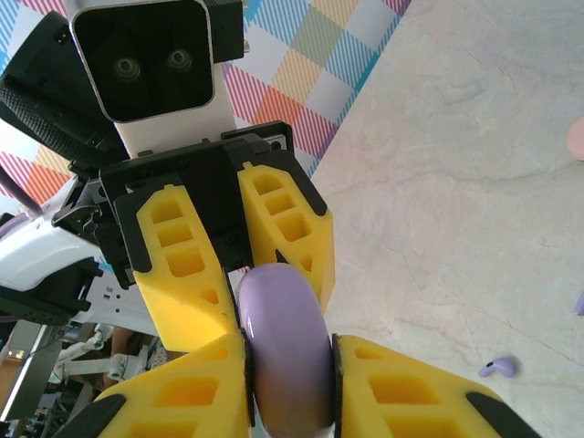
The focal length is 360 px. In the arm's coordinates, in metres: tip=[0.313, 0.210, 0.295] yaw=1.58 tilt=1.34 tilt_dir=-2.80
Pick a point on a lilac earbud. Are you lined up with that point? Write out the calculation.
Lilac earbud: at (504, 365)
Spot straight below the gripper: (293, 355)
Gap right in the picture ≈ -0.078 m (measured in the arm's xy plane; from this camera angle, the point appears right of the landing spot)
Gap up in the picture ≈ 0.075 m (measured in the arm's xy plane; from this camera angle, the point appears below the landing spot)
Picture right, in the arm's axes = (cos(yaw), sin(yaw)) = (cos(1.58), sin(1.58)) = (-0.009, 1.000)
Picture up, in the arm's axes = (-sin(yaw), cos(yaw)) = (-1.000, -0.009)
Move = gap right × picture right + gap up × picture up = -0.078 × (-0.009, 1.000) + 0.075 × (-1.000, -0.009) = (-0.074, -0.079) m
Goal = tip + move = (0.313, 0.210) + (-0.074, -0.079) = (0.239, 0.131) m
Distance to move = √((-0.074)² + (-0.079)²) = 0.108 m
Lined up (within 0.02 m)? 0.108 ≥ 0.02, so no
